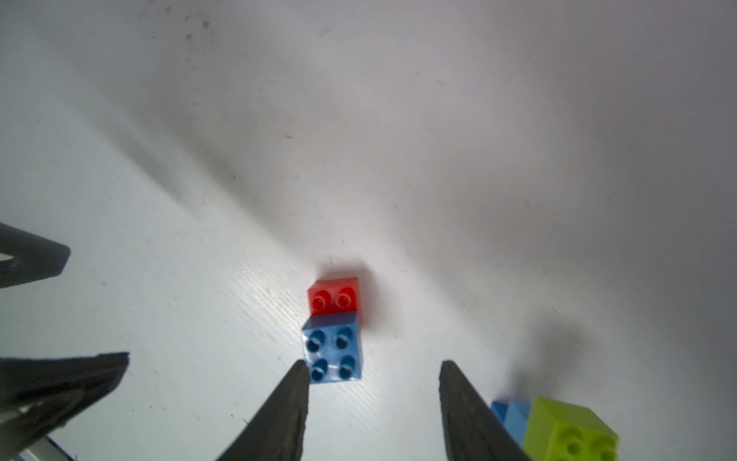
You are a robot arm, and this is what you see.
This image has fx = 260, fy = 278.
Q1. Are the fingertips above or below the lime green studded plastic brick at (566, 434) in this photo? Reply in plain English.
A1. In the photo, the fingertips are above the lime green studded plastic brick at (566, 434).

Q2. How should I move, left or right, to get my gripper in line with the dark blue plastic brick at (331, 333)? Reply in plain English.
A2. The answer is left.

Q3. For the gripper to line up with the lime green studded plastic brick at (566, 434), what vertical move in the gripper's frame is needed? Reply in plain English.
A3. Moving 2.0 inches down aligns it.

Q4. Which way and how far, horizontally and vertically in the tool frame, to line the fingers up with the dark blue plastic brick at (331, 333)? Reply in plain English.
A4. The gripper should go 0.8 inches to the left and 1.0 inches down.

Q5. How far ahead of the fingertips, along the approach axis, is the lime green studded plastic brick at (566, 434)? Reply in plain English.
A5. Estimated 0.4 inches.

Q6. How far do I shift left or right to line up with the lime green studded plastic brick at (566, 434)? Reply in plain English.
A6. From here, 3.8 inches to the right.

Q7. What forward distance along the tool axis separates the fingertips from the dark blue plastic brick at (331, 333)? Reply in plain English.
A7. Approximately 1.7 inches.

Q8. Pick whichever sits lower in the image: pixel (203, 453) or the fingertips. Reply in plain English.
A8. In the image, pixel (203, 453) appears lower than the fingertips.

